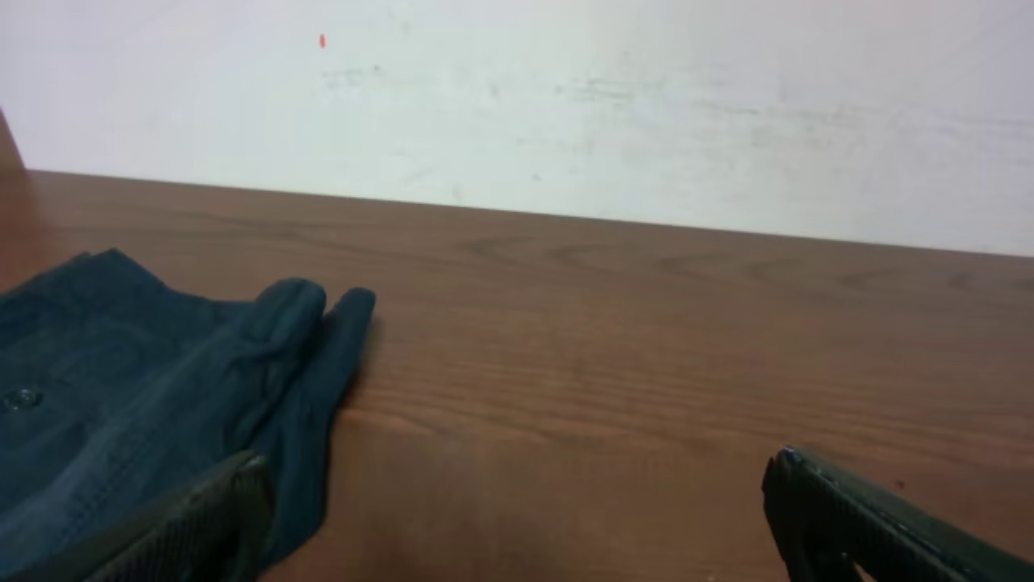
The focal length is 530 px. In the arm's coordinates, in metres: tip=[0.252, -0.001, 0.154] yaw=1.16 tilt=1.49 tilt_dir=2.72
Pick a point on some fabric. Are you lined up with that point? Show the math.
Fabric: pixel (163, 379)
Where the gripper would land, going straight down: below the image
Gap right in the image ≈ -0.162 m
Gap up in the image ≈ 0.129 m
Image right, in the arm's axes = (cos(yaw), sin(yaw)) = (cos(1.16), sin(1.16)) = (0.399, 0.917)
Image up, in the arm's axes = (-sin(yaw), cos(yaw)) = (-0.917, 0.399)
Move = gap right · image right + gap up · image up = -0.162 · (0.399, 0.917) + 0.129 · (-0.917, 0.399) = (-0.183, -0.097) m
New position = tip + move = (0.252, -0.001) + (-0.183, -0.097) = (0.069, -0.098) m
Distance to move = √((-0.183)² + (-0.097)²) = 0.207 m
Lined up (within 0.02 m)? 0.207 ≥ 0.02, so no
